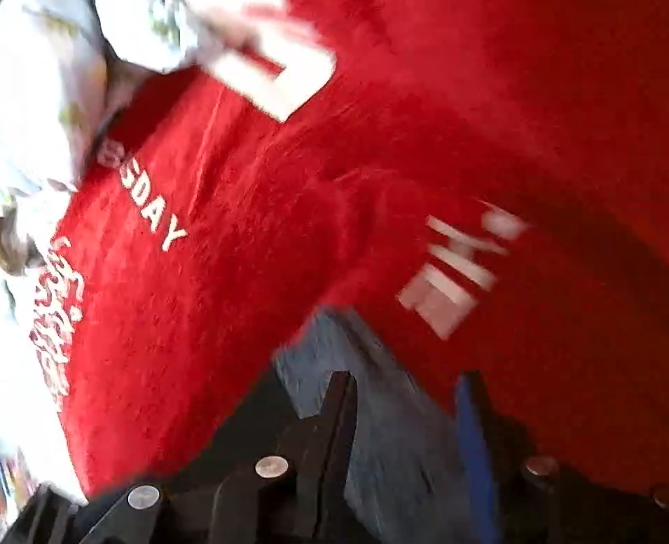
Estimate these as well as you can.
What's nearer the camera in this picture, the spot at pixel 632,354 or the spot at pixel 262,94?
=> The spot at pixel 632,354 is nearer.
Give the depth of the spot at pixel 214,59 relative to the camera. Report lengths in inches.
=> It's roughly 12.6 inches from the lens.
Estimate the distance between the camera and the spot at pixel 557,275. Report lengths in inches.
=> I'd estimate 6.4 inches.
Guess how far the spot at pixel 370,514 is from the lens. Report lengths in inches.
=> 6.1 inches.
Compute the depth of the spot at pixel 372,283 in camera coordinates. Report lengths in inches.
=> Estimated at 8.3 inches.
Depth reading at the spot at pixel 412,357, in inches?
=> It's 7.3 inches away.
